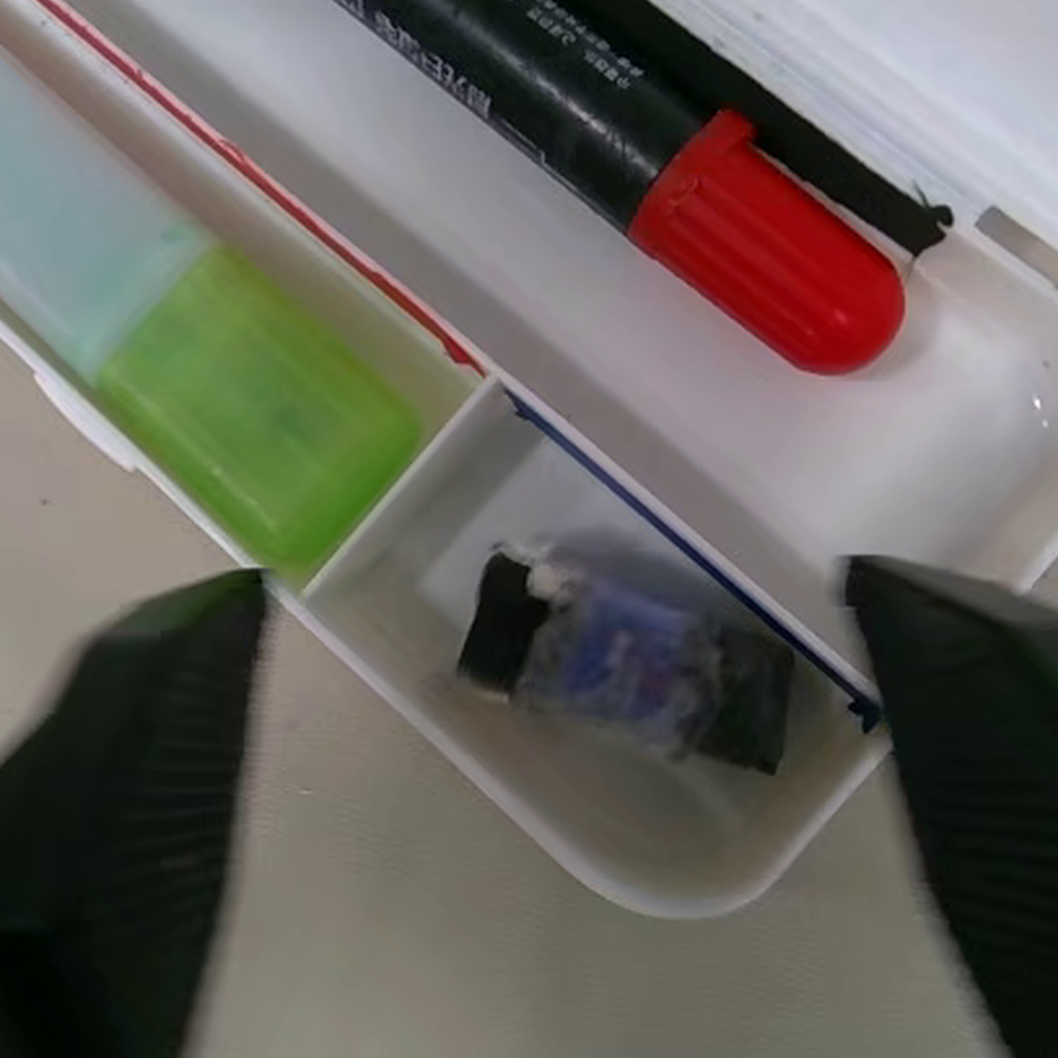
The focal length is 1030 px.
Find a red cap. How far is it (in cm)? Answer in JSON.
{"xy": [727, 219], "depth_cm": 12.5}
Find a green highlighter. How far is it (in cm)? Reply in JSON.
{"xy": [237, 390], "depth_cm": 13.3}
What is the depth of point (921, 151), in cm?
12.9
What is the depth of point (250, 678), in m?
0.096
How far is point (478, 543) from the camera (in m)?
0.140
